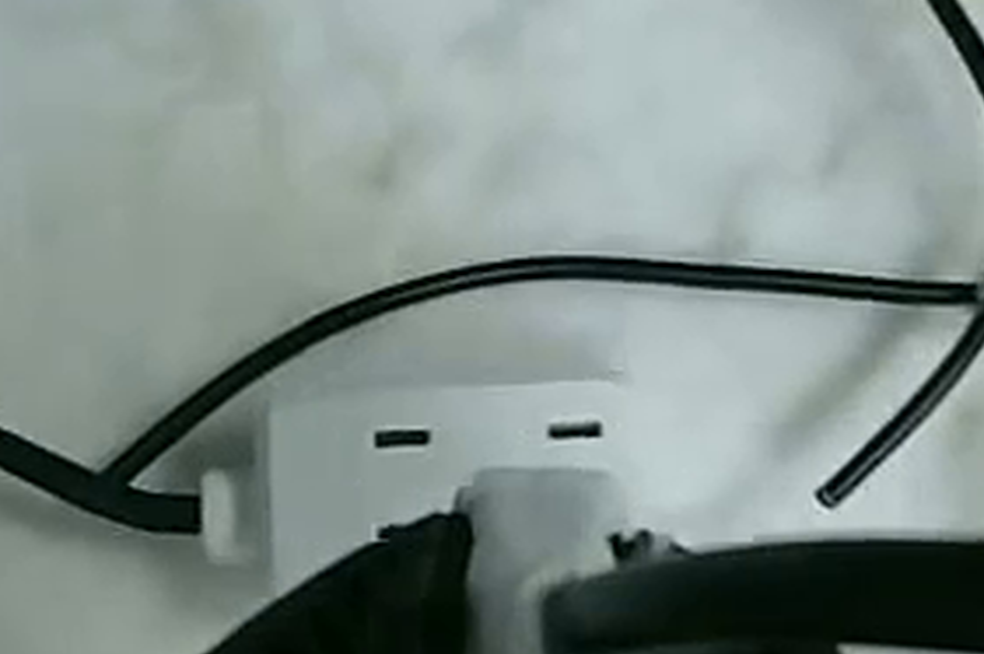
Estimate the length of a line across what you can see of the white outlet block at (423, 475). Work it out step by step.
Real size ≈ 4.9 cm
Opposite edges: (269, 498), (626, 447)
Size in pixels = √((626 − 269)² + (498 − 447)²) = 361 px
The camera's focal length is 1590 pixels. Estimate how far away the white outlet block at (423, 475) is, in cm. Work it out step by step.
Distance from the camera = focal length × real size ÷ size in pixels = 1590 × 4.9 ÷ 361 = 21.6 cm
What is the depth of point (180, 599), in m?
0.210
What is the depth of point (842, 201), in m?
0.238
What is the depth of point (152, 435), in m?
0.214
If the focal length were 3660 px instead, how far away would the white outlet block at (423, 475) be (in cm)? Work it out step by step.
Distance from the camera = focal length × real size ÷ size in pixels = 3660 × 4.9 ÷ 361 = 49.7 cm
